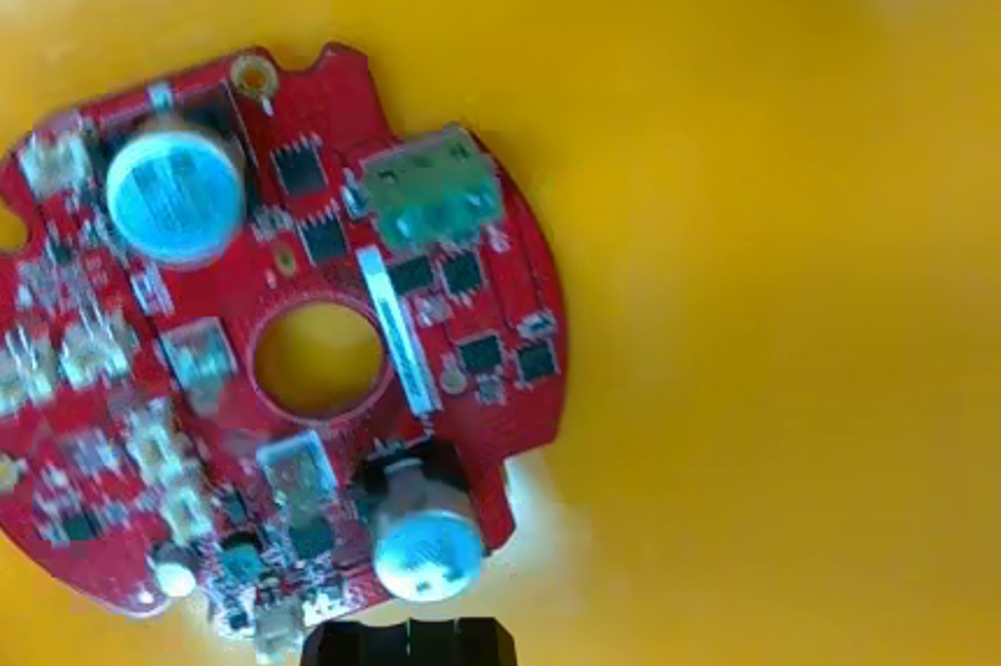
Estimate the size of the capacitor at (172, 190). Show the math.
True span ≈ 1.6 cm
Edges: (112, 160), (241, 225)
Span in the image = √((241 − 112)² + (225 − 160)²) = 144 px
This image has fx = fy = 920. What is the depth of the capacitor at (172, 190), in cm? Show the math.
Distance from the camera = focal length × true span / span in the image = 920 × 1.6 / 144 = 10.2 cm
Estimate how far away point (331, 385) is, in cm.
14.1
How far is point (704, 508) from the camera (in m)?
0.155
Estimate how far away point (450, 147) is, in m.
0.124
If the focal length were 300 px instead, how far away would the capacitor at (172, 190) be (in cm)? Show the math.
Distance from the camera = focal length × true span / span in the image = 300 × 1.6 / 144 = 3.3 cm
